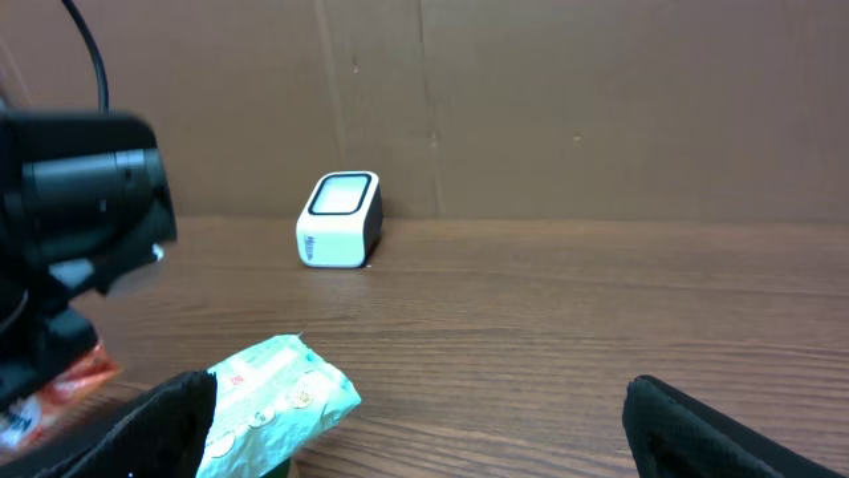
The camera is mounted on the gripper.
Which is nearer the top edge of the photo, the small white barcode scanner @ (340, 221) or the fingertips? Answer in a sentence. The small white barcode scanner @ (340, 221) is nearer the top of the photo than the fingertips.
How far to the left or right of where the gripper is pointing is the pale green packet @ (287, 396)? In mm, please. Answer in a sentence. I need to move sideways to line up with the pale green packet @ (287, 396), and the move is 65 millimetres left.
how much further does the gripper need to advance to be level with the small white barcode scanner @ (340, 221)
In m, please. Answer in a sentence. The remaining forward travel before the fingers are even with the small white barcode scanner @ (340, 221) is 0.410 metres.
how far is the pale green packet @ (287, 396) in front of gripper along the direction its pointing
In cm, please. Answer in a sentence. The approach-axis offset between the TCP and the pale green packet @ (287, 396) is 8.4 centimetres.
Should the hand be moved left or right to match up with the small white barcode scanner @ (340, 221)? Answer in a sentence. Relative to the gripper, the small white barcode scanner @ (340, 221) is on the left.
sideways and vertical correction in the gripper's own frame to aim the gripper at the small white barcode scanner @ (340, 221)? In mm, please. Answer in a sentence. The in-plane displacement from the gripper axis to the small white barcode scanner @ (340, 221) amounts to 100 millimetres left and 128 millimetres down.
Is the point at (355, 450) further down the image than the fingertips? Yes.
